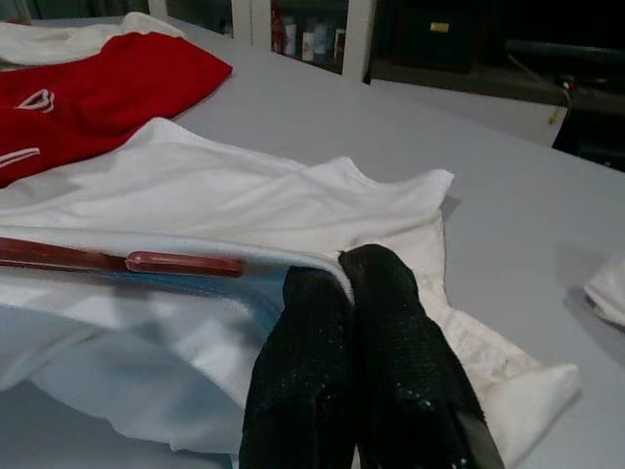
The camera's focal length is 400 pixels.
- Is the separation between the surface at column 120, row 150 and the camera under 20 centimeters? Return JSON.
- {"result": false}
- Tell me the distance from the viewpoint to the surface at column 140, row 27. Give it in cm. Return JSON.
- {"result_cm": 77.4}
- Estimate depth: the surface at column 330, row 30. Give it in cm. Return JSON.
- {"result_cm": 121.3}
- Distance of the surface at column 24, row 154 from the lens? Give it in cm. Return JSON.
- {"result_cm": 33.4}
